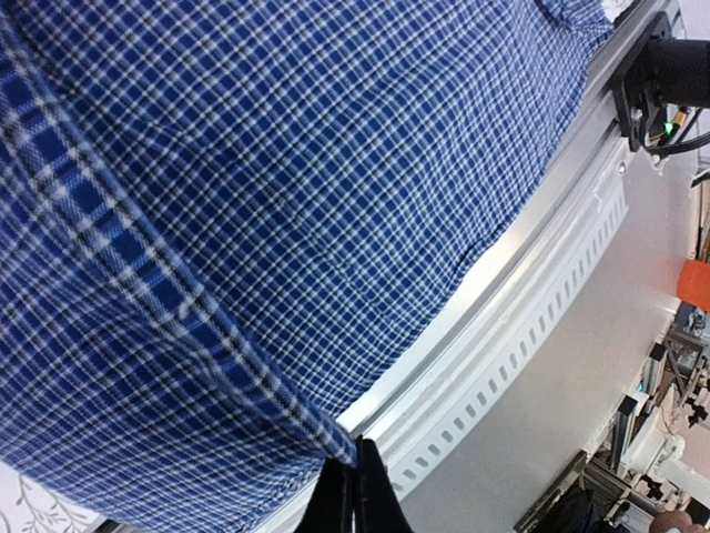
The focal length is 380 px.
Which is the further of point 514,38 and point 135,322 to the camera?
point 514,38

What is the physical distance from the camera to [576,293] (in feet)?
0.821

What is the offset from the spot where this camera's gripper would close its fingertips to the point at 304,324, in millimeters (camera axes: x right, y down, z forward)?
(-18, -28, 49)

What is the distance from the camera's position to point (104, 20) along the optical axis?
8.0 cm

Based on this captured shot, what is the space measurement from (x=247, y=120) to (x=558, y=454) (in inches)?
18.25

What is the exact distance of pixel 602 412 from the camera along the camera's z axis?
0.411m

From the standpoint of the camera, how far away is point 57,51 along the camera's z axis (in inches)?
3.00

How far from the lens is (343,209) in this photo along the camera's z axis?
137mm

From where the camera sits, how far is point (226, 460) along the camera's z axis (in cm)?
12.1

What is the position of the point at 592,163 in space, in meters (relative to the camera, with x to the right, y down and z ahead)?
(0.167, -0.067, 0.219)

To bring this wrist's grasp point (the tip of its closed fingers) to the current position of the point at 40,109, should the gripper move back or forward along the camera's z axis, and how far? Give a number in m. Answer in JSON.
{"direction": "back", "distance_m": 0.025}

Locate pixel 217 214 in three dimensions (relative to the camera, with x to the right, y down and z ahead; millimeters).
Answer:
(-43, -15, 117)

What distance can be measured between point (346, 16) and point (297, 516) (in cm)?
23.7

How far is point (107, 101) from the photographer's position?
90 mm

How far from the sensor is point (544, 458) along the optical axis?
0.335 meters

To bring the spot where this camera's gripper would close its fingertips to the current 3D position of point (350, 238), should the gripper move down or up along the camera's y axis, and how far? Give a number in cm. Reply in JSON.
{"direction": "up", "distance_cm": 6.1}

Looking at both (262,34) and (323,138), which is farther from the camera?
(323,138)

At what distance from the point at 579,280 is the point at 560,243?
51 millimetres

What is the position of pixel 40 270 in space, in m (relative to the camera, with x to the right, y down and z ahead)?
(-0.091, 0.003, 0.085)

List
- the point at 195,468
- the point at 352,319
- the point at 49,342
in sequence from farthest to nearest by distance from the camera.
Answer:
the point at 352,319 > the point at 195,468 > the point at 49,342

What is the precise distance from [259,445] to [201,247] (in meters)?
0.073

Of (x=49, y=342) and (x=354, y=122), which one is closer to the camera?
(x=49, y=342)

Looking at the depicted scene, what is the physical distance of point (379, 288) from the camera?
15.5cm

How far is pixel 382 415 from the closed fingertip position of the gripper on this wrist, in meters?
0.091

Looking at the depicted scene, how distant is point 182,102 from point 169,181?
0.025m

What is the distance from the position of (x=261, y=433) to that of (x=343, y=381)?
0.157 feet

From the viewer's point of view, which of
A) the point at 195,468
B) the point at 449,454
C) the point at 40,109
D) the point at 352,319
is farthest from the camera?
the point at 449,454
